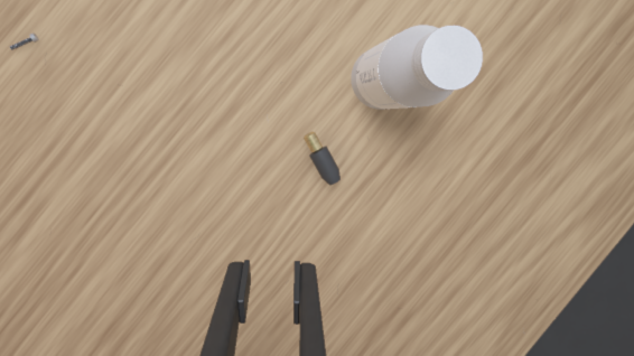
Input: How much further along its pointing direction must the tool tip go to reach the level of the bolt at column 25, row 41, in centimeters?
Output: 16
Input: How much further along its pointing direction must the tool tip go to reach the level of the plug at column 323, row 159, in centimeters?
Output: 14
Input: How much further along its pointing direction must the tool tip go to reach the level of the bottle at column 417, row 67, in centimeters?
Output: 9
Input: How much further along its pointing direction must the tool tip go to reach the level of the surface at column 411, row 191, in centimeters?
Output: 15
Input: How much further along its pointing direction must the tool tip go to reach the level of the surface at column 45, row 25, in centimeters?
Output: 17
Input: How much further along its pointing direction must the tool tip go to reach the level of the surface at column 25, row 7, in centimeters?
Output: 17
